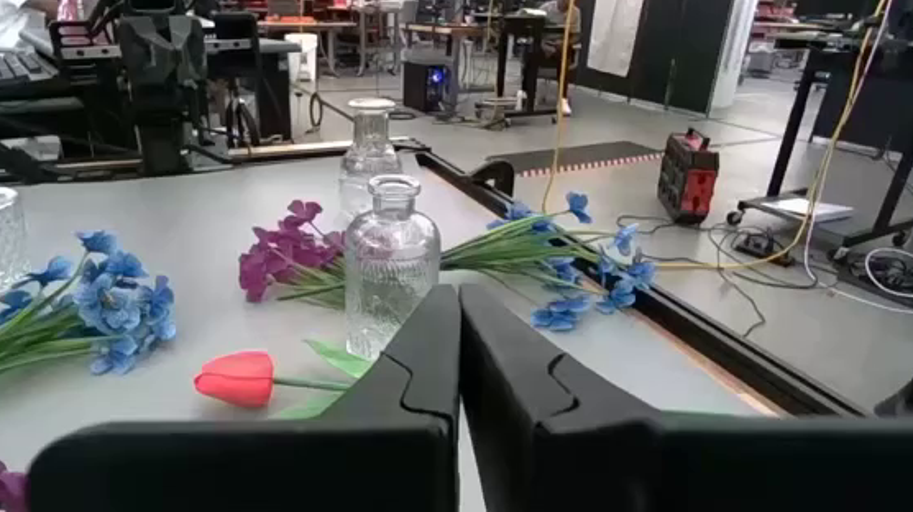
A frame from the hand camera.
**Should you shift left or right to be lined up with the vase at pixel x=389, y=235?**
Left

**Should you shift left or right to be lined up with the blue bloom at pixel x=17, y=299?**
Left

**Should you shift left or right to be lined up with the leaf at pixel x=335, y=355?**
Left

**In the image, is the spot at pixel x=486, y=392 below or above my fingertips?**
Below

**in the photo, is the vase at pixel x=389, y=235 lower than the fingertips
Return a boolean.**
False

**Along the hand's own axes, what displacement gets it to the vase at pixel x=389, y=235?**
21 mm left / 69 mm down / 207 mm forward

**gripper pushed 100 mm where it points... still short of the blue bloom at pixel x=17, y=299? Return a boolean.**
True

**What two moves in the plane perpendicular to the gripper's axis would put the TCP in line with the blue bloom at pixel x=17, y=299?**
278 mm left / 123 mm down

